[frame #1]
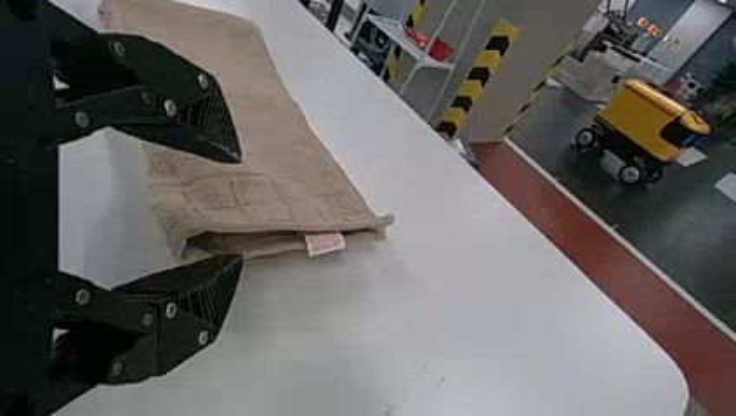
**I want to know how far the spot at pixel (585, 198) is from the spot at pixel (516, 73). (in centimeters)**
about 116 cm

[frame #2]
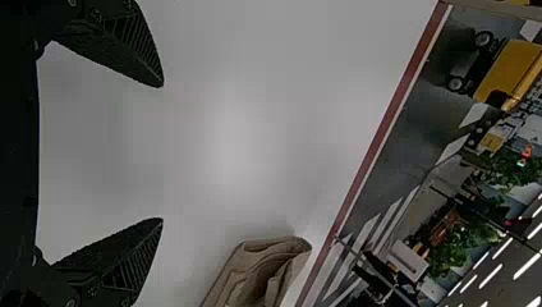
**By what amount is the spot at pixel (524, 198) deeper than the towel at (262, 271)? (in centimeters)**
about 675 cm

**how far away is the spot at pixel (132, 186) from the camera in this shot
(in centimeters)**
about 26 cm

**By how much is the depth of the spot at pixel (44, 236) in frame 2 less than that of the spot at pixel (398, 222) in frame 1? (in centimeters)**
15 cm

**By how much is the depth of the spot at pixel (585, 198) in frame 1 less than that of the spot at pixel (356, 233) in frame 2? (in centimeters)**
150 cm

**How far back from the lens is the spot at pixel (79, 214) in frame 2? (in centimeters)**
about 24 cm

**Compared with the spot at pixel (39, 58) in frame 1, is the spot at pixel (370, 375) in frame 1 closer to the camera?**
no

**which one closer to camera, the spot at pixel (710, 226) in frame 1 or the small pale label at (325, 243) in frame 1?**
the small pale label at (325, 243) in frame 1

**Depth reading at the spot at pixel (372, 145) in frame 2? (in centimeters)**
about 293 cm

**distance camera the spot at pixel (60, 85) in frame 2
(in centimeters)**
about 18 cm

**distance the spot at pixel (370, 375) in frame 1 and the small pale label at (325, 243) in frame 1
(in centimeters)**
about 10 cm

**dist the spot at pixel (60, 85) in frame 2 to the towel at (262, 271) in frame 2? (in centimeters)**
about 43 cm

